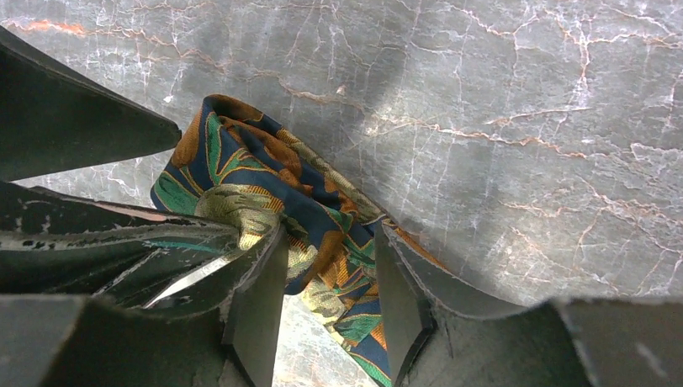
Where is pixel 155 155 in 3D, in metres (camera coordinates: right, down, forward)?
(-0.111, -0.023, 0.214)

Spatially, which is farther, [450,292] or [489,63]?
[489,63]

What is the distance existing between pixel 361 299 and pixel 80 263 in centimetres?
10.4

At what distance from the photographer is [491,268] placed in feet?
0.513

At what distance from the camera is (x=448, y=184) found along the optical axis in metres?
0.159

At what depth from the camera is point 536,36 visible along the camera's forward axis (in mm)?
141

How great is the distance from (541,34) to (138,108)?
0.170 metres

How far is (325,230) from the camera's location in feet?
0.468

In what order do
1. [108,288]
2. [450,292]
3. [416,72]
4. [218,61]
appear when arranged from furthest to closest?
1. [218,61]
2. [416,72]
3. [108,288]
4. [450,292]

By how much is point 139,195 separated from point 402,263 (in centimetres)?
18.8

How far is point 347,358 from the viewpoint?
0.185 metres

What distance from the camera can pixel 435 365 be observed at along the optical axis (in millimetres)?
61

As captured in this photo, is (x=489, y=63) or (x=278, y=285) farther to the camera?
(x=489, y=63)

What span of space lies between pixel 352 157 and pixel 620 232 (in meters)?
0.111

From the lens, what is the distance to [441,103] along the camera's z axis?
0.156 m

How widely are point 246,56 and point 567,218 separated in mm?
165

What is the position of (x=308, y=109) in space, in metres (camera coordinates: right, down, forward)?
(-0.016, -0.041, 0.177)

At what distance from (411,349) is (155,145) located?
158 millimetres

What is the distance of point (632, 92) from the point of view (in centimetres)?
13.3

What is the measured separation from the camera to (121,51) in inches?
8.44

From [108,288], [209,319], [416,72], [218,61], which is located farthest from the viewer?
[218,61]

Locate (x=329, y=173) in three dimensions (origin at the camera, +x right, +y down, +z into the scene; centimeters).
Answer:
(-0.6, -0.9, 17.3)
